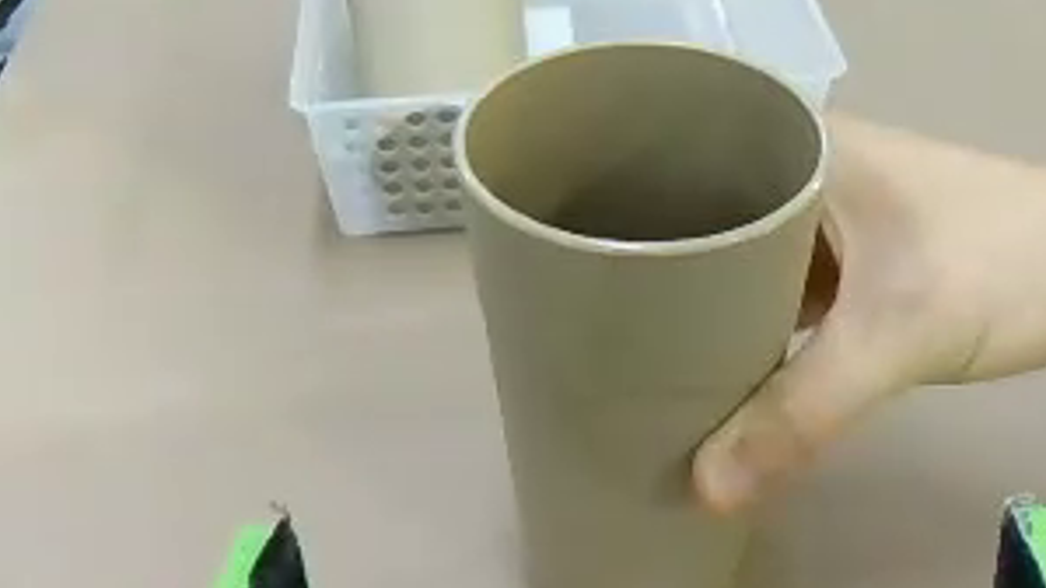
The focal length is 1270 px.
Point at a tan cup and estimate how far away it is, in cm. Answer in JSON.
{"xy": [641, 180], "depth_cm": 33.0}
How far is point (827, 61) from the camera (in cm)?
48.1
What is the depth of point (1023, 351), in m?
0.298
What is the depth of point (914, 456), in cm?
41.9
